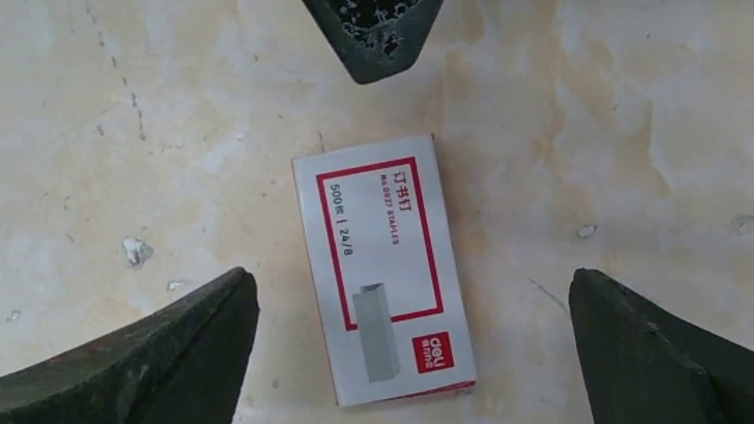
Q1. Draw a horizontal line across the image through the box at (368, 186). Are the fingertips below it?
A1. Yes.

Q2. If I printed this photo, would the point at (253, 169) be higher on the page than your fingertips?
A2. Yes.

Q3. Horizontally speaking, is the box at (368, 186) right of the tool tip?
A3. No.

